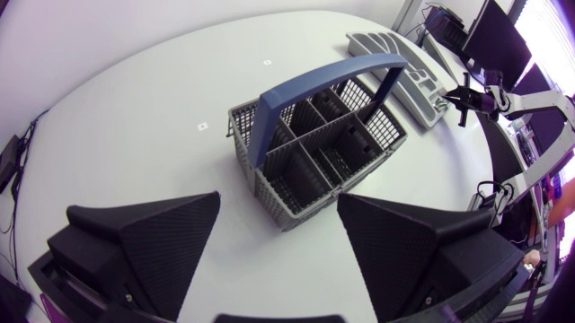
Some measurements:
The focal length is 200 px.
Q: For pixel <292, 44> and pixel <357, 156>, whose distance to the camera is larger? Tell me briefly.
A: Out of pixel <292, 44> and pixel <357, 156>, the one further from the camera is pixel <292, 44>.
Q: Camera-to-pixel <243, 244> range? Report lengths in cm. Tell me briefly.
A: Looking through the camera, pixel <243, 244> is about 27.3 cm away.
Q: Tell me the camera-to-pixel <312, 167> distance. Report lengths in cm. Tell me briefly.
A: Pixel <312, 167> has a depth from the camera of 23.5 cm.
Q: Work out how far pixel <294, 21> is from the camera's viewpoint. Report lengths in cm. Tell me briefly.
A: In camera coordinates, pixel <294, 21> has a depth of 62.1 cm.
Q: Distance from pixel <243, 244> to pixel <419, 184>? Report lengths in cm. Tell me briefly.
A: Pixel <419, 184> and pixel <243, 244> sit about 37.1 cm from each other.
